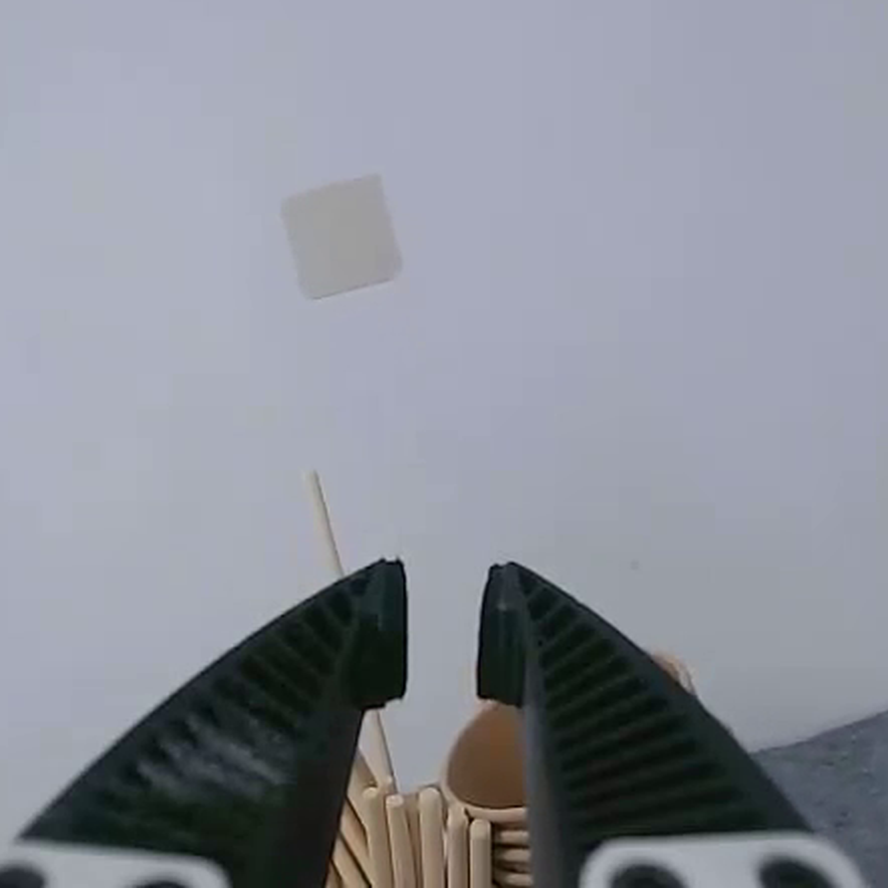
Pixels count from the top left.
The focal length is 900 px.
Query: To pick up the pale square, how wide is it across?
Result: 0.056 m, roughly.
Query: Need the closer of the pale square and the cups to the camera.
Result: The cups is the nearer one.
